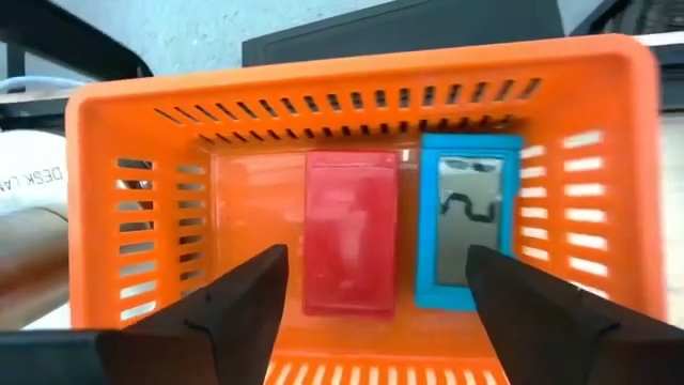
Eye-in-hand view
**Question:** Could you tell me how long the red flat rectangle is in the real world?
**Answer:** 5.6 cm

**Question:** For a two-finger grasp, how wide is the red flat rectangle?
**Answer:** 3.1 cm

